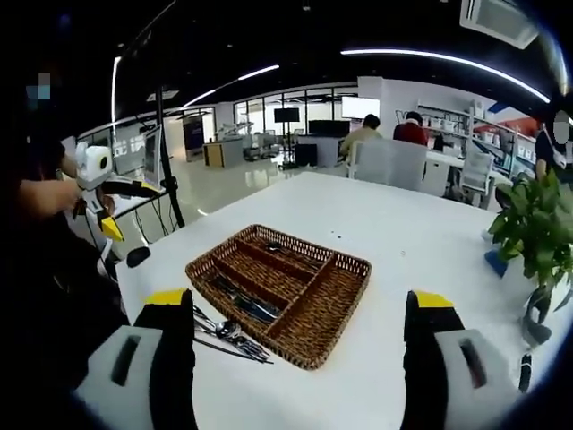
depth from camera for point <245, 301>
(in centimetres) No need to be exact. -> Around 35 centimetres.
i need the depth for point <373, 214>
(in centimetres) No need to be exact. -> Around 69 centimetres.
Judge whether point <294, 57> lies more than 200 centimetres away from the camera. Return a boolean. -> True
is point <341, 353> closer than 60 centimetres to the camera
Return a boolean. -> True
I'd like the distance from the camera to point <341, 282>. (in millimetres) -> Around 392 millimetres.
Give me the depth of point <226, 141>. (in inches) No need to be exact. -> Around 183 inches.
